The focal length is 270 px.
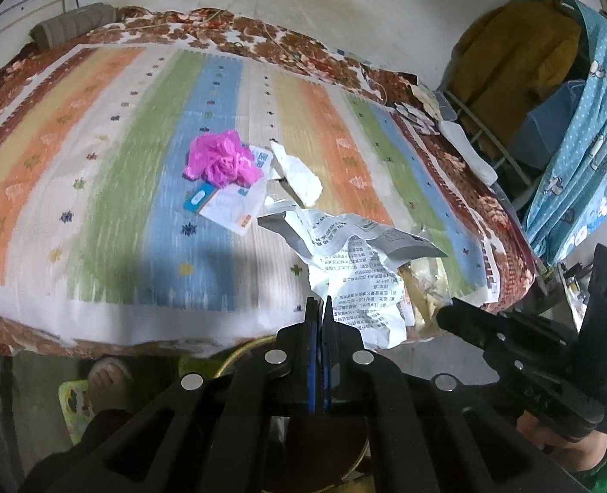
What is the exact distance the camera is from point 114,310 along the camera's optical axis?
0.785ft

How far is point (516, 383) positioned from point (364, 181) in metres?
0.525

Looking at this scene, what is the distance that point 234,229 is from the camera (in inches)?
13.97

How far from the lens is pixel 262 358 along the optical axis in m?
0.079

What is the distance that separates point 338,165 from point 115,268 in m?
0.473

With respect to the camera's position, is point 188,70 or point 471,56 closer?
point 188,70

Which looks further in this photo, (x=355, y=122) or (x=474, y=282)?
(x=355, y=122)

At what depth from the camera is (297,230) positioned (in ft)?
0.401

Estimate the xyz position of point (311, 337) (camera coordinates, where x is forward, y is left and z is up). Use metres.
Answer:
(0.090, -0.003, -0.032)

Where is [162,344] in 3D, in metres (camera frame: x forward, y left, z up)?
(0.282, 0.177, -0.122)

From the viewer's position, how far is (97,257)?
0.830ft

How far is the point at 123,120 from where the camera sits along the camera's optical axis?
38.1 centimetres

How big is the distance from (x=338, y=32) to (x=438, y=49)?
1.913 ft

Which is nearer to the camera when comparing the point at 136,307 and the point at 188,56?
the point at 136,307

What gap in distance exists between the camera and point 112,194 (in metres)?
0.301

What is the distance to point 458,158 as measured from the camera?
3.172 ft

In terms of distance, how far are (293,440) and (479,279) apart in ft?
1.742

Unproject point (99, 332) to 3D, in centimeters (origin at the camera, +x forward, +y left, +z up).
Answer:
(23.0, 23.9, -10.1)

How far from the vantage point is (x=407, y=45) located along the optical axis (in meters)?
1.020

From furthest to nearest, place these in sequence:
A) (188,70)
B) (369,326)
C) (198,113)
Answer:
(188,70) > (198,113) > (369,326)

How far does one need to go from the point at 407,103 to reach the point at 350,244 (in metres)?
1.252

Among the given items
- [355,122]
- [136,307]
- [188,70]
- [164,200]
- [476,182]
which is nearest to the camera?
[136,307]

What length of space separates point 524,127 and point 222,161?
1206mm
